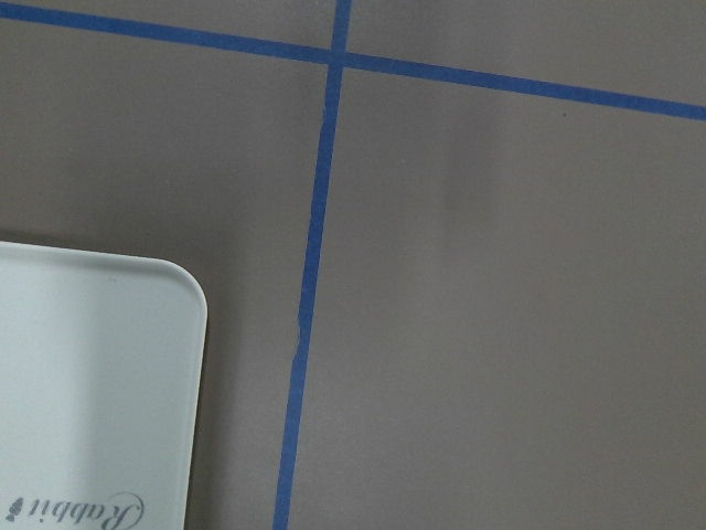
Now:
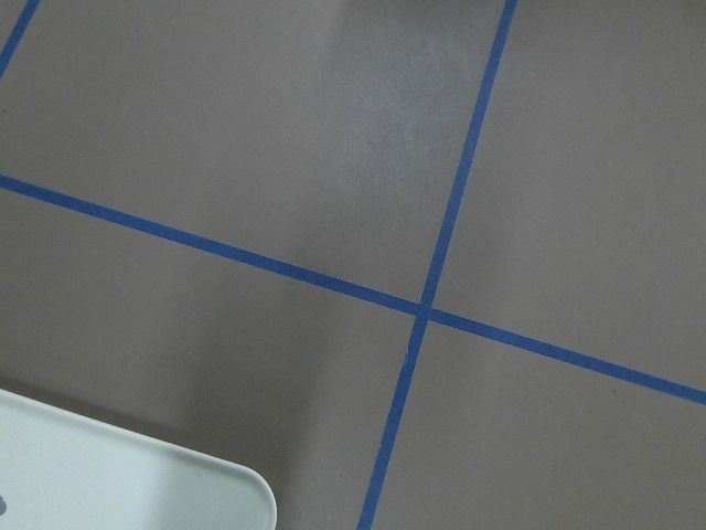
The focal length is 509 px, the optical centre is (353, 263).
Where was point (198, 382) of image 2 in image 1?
[88, 181]
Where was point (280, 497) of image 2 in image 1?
[211, 291]
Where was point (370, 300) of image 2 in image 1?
[271, 55]
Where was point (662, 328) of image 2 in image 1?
[612, 37]
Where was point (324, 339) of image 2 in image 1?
[226, 108]
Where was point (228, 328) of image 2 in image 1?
[109, 113]
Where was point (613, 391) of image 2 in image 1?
[562, 116]
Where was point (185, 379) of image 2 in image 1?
[72, 179]
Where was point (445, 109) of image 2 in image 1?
out of view
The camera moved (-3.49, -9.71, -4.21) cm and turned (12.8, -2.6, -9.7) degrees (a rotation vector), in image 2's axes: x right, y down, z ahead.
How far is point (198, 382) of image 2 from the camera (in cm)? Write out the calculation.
In image 1: (88, 181)
Lens distortion: small
Corrected for the turn = (88, 181) rotated by (-12.8, 2.6, 9.7) degrees = (129, 256)
Disparity in y = 256 - 382 = -126 px
Pixels from centre = 256 - 263 = -7 px
Depth = (focal length · move down - pixels from centre · move ahead) / disparity = (509 · (-9.71) - (-7) · (-4.21)) / (-126) = (-4942.39 - 29.47) / (-126) = -4971.86 / (-126) = 39.5 cm
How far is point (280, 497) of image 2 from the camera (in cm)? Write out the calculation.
In image 1: (211, 291)
Lens distortion: small
Corrected for the turn = (211, 291) rotated by (-12.8, 2.6, 9.7) degrees = (219, 383)
Disparity in y = 383 - 497 = -114 px
Pixels from centre = 383 - 263 = 120 px
Depth = (focal length · move down - pixels from centre · move ahead) / disparity = (509 · (-9.71) - 120 · (-4.21)) / (-114) = (-4942.39 - (-505.2)) / (-114) = -4437.19 / (-114) = 38.9 cm
